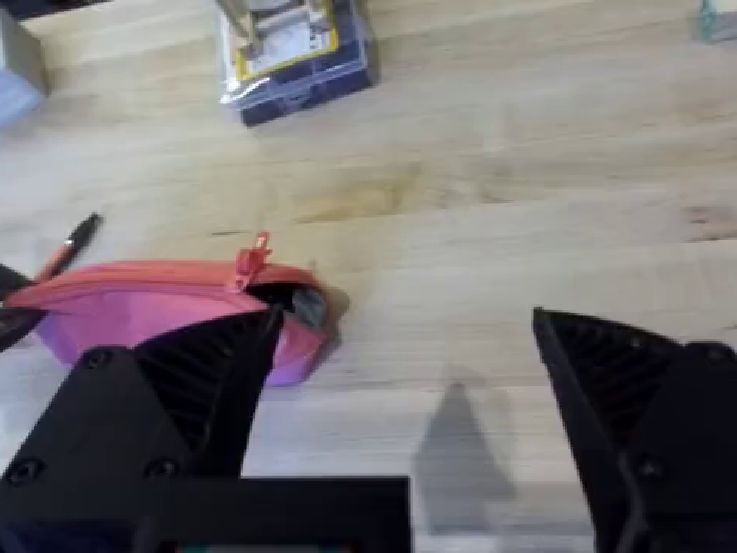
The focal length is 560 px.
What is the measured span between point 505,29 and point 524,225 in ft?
0.620

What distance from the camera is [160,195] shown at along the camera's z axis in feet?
1.720

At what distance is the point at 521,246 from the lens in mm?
401

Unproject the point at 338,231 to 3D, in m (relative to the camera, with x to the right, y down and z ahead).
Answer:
(-0.024, -0.036, 0.452)

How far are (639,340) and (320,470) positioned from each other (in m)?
0.290

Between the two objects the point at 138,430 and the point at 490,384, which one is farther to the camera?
the point at 490,384

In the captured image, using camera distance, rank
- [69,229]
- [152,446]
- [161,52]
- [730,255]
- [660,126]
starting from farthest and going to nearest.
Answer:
[161,52], [69,229], [660,126], [730,255], [152,446]

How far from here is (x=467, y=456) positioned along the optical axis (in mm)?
361

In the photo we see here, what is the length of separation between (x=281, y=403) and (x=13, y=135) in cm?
44.8

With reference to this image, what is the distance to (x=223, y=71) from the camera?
0.505 metres

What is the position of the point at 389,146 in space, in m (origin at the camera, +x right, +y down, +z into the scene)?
(0.018, -0.109, 0.468)

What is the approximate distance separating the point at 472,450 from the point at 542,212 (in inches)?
6.94

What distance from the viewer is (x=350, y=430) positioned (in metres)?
0.391

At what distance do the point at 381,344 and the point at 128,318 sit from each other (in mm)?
175

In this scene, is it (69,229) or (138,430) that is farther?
(69,229)

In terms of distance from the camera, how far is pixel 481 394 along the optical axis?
14.66 inches

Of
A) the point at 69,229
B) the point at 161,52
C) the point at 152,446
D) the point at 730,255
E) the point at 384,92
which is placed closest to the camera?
the point at 152,446

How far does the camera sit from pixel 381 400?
0.392 meters

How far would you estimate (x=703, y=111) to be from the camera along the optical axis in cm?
39.5

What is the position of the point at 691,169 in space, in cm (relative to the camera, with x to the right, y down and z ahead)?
(22.8, -7.5, 38.2)

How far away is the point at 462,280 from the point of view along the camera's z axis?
1.329 feet

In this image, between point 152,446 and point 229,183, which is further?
point 229,183

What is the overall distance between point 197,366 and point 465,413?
258 millimetres
